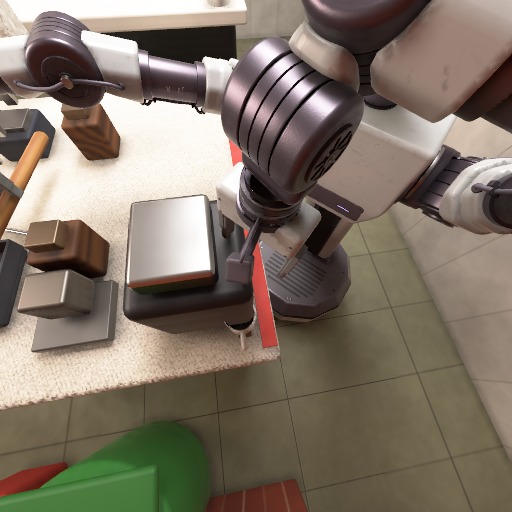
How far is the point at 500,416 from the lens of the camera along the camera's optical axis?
3.488 feet

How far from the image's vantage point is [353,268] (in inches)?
55.70

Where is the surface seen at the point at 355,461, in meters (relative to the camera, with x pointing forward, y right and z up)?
(1.035, 0.443, -0.916)

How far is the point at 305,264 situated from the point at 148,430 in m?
0.956

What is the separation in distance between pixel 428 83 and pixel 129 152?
866 millimetres

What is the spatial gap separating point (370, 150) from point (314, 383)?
1121 mm

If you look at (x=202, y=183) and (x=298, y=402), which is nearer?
(x=202, y=183)

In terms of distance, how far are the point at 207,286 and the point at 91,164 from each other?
2.268 feet

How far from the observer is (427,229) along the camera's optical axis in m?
1.316

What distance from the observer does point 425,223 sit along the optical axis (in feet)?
4.344

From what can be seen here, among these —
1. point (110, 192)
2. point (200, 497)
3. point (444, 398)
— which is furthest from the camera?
point (444, 398)

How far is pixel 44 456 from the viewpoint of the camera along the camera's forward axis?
1021mm

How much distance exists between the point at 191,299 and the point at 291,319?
92.3cm

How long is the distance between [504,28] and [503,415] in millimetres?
1618

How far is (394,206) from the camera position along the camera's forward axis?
1553 mm

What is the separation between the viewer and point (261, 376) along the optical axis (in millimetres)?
1166

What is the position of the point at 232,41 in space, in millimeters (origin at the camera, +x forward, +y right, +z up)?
(1050, -106, 969)

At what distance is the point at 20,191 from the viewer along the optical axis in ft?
1.846

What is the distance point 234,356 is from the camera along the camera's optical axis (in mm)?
523

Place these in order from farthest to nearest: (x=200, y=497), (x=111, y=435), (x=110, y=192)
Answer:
(x=111, y=435) > (x=200, y=497) > (x=110, y=192)

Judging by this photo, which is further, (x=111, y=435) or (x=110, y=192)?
(x=111, y=435)

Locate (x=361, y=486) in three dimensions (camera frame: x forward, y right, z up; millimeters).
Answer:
(1001, 454, -993)

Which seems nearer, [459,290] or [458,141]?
[458,141]
